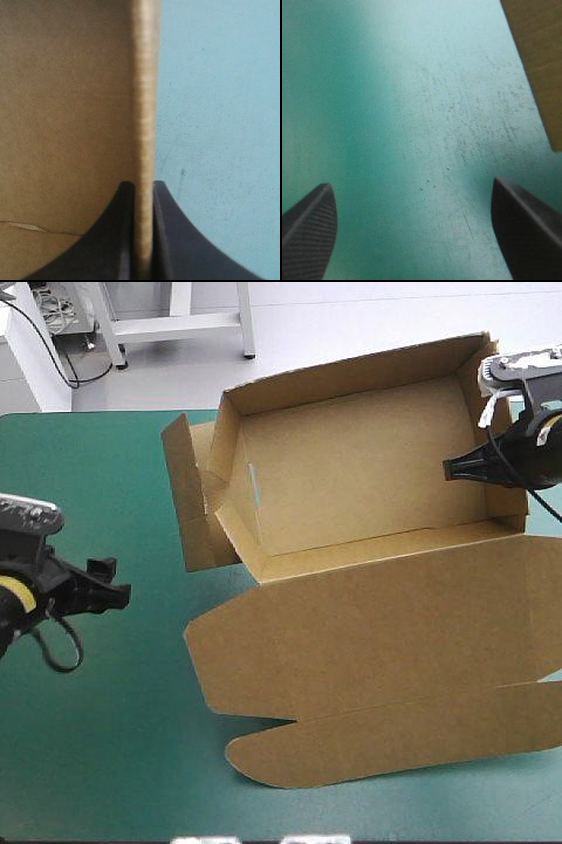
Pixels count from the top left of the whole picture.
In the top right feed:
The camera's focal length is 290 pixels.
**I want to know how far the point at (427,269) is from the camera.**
approx. 324mm

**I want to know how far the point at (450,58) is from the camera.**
approx. 453mm

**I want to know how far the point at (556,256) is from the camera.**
approx. 74mm

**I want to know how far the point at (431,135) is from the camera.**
approx. 396mm

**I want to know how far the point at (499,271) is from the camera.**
approx. 318mm

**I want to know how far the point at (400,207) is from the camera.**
approx. 355mm

